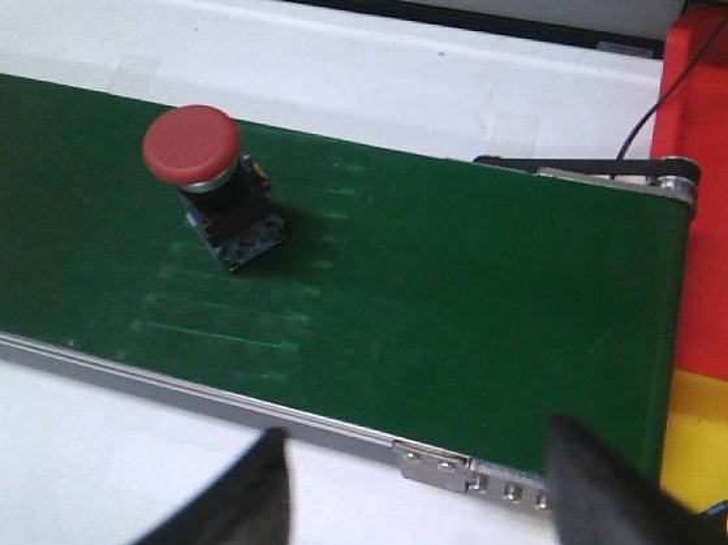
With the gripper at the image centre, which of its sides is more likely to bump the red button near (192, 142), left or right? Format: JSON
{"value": "left"}
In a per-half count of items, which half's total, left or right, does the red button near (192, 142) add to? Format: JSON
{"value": "left"}
